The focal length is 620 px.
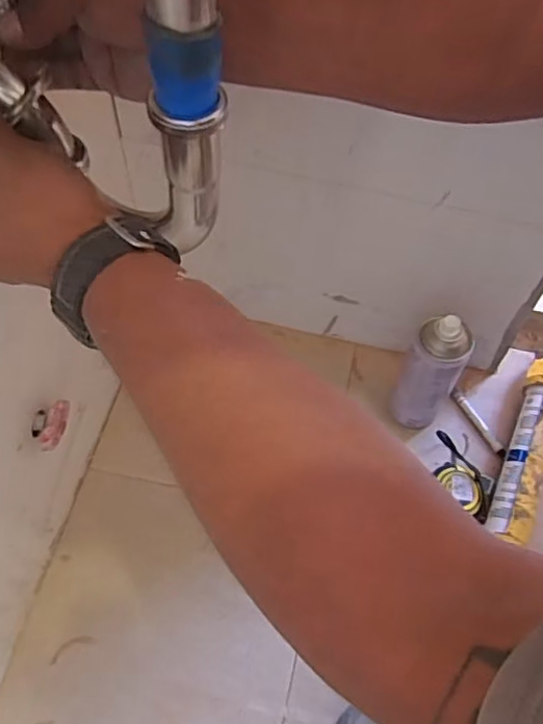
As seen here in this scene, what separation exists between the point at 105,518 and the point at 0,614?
0.543ft

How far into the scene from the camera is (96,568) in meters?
0.692

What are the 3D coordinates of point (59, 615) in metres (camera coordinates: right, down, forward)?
(-0.223, 0.269, 0.654)

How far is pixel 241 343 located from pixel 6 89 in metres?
0.206

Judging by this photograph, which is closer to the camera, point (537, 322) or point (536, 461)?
point (536, 461)

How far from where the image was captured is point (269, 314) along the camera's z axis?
2.749ft

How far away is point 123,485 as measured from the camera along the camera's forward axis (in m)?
0.751

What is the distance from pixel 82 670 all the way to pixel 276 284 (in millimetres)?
484

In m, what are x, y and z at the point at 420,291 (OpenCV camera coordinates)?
(0.177, -0.082, 0.737)

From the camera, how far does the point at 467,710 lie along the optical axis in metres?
0.186

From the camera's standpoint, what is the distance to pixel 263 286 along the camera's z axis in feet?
2.609

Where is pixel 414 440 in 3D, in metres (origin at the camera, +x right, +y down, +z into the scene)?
(0.180, 0.100, 0.772)

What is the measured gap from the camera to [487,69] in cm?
32.6

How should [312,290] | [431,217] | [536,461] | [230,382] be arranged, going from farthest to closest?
[312,290], [536,461], [431,217], [230,382]

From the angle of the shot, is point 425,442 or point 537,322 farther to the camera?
point 537,322

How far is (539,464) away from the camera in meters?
0.704

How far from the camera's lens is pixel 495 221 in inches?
24.51

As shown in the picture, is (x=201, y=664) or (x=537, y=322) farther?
(x=537, y=322)

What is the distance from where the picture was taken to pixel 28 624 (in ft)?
2.124

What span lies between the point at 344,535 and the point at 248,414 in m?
0.063

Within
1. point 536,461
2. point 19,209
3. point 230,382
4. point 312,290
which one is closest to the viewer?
point 230,382

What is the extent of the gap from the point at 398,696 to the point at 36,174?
0.275 m

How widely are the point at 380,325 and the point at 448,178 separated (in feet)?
0.793
